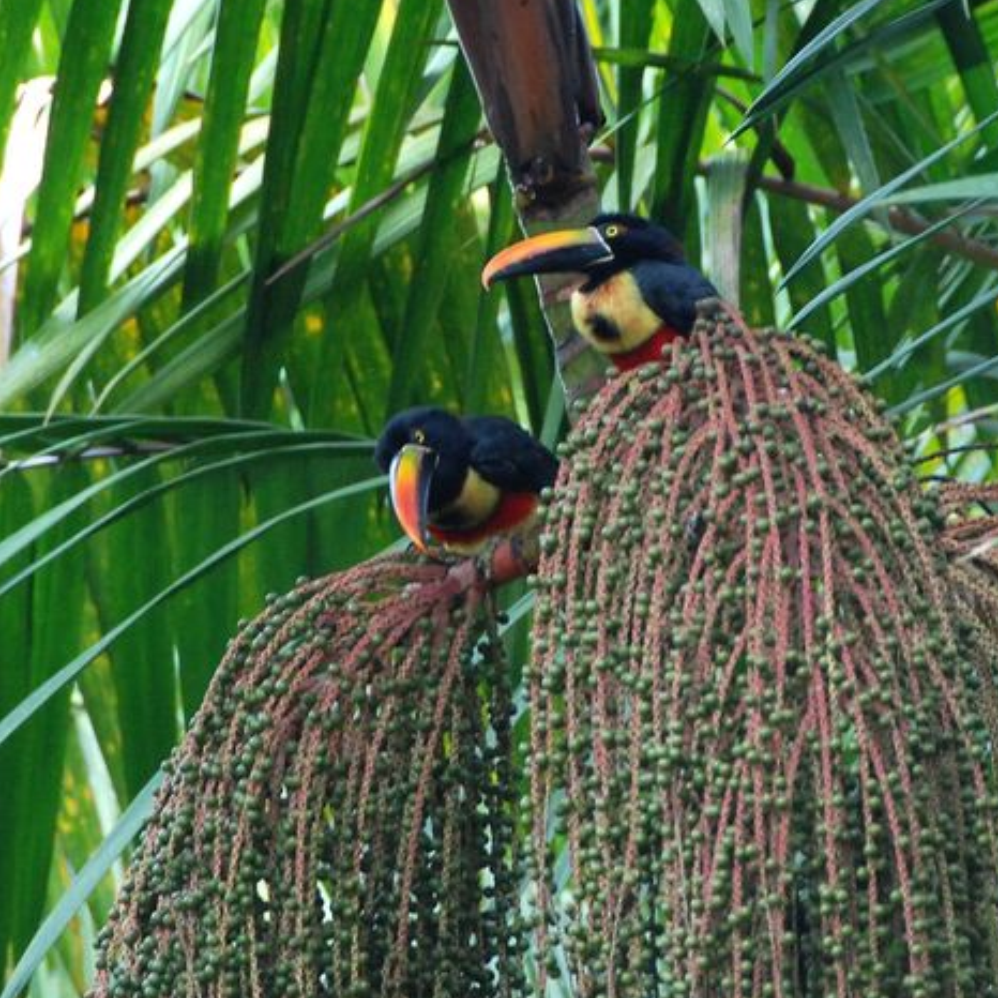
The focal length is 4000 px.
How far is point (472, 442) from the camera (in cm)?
397.3
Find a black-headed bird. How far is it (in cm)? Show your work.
Location: (615, 283)
Edge pixels: (506, 245), (699, 313)
Size in the image = √((699 − 506)² + (313 − 245)²) = 205 px
Physical size ≈ 19.8 cm
Distance from the camera = focal length × physical size / size in the image = 4000 × 19.8 / 205 = 386.3 cm
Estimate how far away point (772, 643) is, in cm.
287.8
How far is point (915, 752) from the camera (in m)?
2.856
